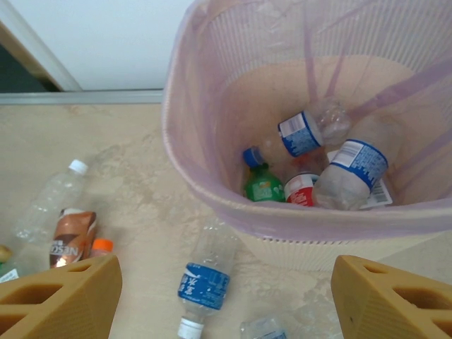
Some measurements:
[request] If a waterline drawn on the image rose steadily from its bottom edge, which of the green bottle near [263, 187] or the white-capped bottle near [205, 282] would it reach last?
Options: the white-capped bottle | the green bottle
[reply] the green bottle
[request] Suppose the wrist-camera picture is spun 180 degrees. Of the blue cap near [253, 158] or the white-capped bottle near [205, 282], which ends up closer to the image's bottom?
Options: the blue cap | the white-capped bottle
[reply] the blue cap
